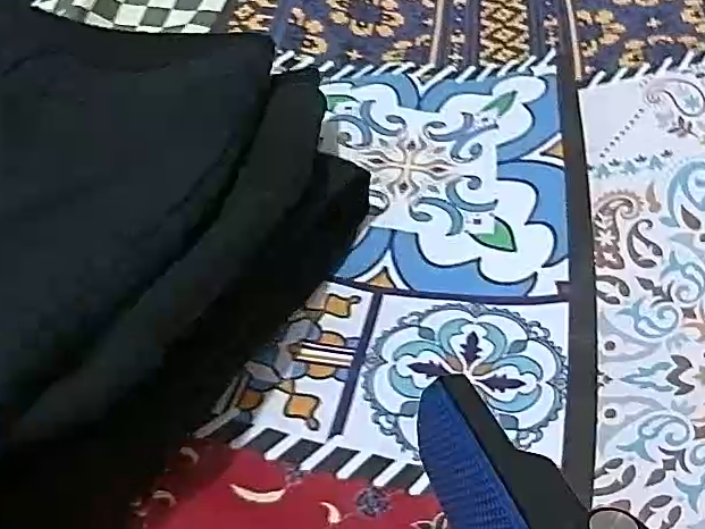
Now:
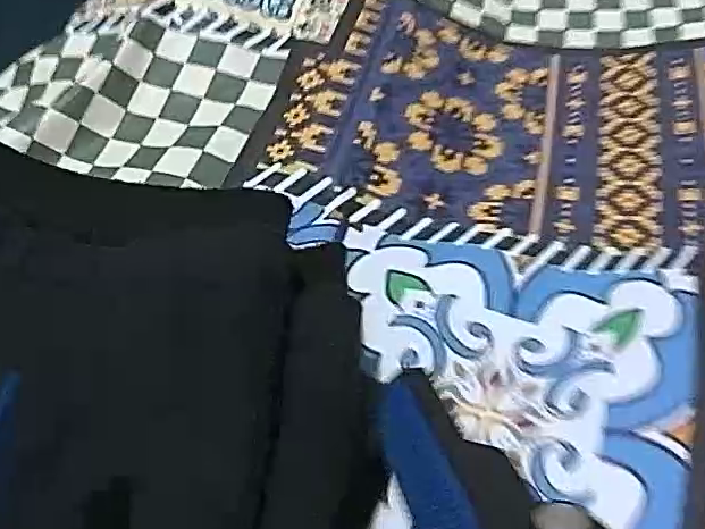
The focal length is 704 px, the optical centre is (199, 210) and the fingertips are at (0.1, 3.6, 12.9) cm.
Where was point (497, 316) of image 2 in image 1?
[408, 110]
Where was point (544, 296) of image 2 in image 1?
[443, 97]
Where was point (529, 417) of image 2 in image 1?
[440, 165]
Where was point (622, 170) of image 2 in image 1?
[498, 18]
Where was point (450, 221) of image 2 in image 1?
[367, 65]
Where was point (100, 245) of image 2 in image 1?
[131, 72]
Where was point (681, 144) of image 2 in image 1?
out of view
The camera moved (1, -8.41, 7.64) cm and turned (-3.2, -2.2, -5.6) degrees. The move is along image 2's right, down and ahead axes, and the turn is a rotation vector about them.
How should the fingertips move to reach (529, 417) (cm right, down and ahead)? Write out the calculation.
In image 1: (440, 165)
Lens distortion: too large to triangulate
Depth ≈ 18.5 cm
Right of the camera ≈ 9.8 cm
Down from the camera ≈ 6.1 cm
From the fingertips = (right, down, depth) - fingertips = (9.8, 6.1, 18.5) - (0.1, 3.6, 12.9) = (9.7, 2.5, 5.6) cm
Is that point where the fingertips would close? no
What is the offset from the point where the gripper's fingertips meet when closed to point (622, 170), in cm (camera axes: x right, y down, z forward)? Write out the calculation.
In image 1: (498, 18)
Lens distortion: too large to triangulate
Depth ≈ 23.7 cm
Right of the camera ≈ 16.4 cm
Down from the camera ≈ -1.6 cm
From the fingertips = (right, down, depth) - fingertips = (16.4, -1.6, 23.7) - (0.1, 3.6, 12.9) = (16.3, -5.2, 10.8) cm
Is that point where the fingertips would close? no
